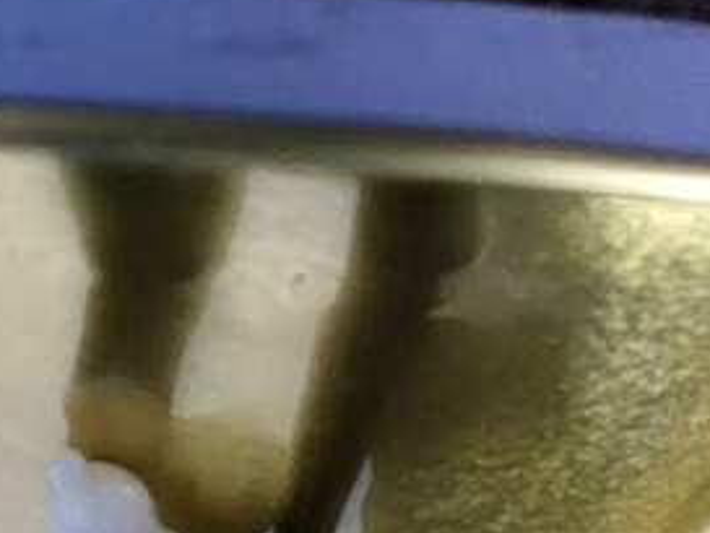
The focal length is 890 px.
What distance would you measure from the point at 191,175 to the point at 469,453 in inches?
1.55

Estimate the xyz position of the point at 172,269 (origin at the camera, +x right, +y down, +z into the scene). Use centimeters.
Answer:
(-1.1, 0.0, 5.4)

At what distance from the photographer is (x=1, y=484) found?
79 mm

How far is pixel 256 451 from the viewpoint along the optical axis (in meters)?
0.073

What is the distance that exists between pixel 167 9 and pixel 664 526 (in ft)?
0.265

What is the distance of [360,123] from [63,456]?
52mm

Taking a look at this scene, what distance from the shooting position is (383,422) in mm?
70

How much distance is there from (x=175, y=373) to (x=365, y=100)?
0.035 m

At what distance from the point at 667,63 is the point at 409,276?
23mm

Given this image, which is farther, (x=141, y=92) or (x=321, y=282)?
(x=321, y=282)

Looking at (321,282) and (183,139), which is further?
(321,282)

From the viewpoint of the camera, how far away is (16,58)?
0.107 feet

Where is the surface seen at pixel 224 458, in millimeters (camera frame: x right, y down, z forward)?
(-11, 16, 74)

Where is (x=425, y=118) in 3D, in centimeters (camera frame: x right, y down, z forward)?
(0.3, -0.6, 3.4)

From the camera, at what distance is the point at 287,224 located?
5.1 cm

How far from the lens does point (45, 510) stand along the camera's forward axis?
84mm

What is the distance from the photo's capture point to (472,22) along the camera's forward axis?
3.7cm

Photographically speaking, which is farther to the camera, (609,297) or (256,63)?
(609,297)

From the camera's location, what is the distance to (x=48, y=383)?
0.211 ft

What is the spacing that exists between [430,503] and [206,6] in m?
0.059

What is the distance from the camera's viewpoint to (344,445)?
0.238 feet
